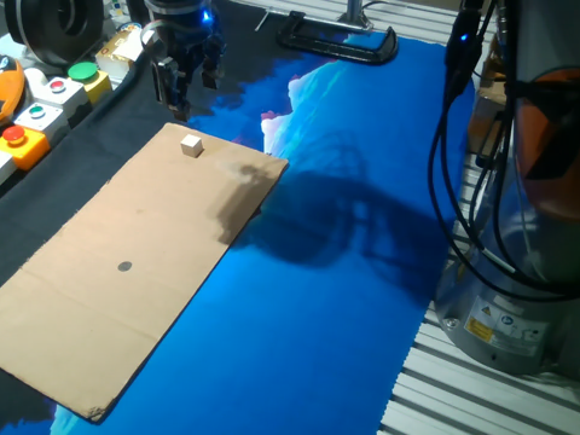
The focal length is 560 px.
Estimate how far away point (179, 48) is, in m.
0.743
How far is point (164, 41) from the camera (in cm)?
73.9
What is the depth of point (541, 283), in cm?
66.0
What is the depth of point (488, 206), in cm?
71.6
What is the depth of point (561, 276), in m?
0.654
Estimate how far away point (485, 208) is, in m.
0.722
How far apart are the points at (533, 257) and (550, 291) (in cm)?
4.5
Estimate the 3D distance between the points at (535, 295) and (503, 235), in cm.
8.1
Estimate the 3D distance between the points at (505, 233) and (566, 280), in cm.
8.5
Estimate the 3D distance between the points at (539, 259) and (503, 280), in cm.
5.1
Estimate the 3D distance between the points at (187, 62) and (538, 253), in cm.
51.2
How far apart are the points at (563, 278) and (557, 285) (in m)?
0.011
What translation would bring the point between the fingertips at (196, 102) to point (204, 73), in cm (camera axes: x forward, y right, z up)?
1.0, 1.2, 4.7
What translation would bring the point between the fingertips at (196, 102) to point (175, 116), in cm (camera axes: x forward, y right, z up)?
-3.9, -2.5, -2.9
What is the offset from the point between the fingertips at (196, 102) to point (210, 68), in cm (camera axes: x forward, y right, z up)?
-0.3, 2.2, 5.1
